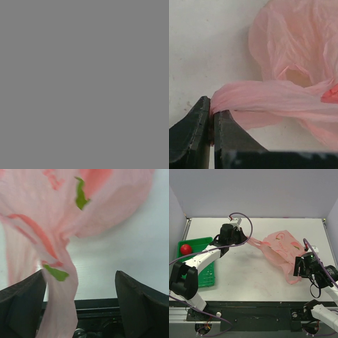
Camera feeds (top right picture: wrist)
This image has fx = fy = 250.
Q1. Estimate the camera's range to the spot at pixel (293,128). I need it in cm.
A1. 39.0

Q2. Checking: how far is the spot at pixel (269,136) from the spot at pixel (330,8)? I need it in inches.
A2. 7.4

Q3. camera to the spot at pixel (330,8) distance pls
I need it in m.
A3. 0.299

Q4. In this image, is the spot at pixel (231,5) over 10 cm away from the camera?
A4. yes

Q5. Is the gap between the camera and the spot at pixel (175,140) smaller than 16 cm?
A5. yes

